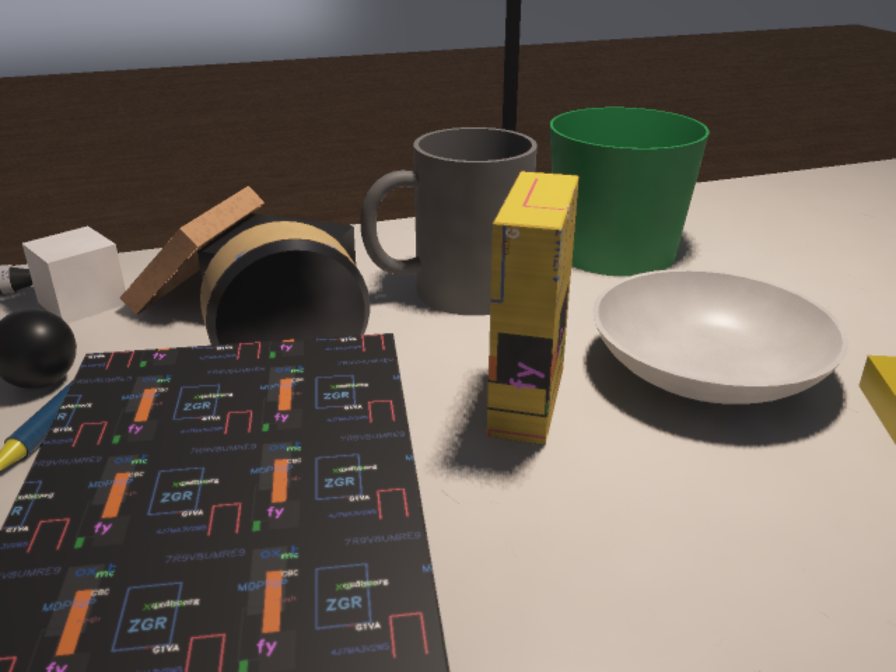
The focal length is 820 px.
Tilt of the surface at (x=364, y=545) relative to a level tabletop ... 0 degrees
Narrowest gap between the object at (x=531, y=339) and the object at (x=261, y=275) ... 7.4 cm
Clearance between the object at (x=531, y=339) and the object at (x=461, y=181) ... 6.1 cm
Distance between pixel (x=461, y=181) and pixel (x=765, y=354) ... 20.0 cm
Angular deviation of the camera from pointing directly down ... 61 degrees
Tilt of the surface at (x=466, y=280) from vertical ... 0 degrees
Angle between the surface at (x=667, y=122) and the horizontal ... 84 degrees
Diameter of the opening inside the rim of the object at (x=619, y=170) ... 10.3 cm
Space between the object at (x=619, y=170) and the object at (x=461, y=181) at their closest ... 3.3 cm
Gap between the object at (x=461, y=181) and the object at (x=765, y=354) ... 6.0 cm
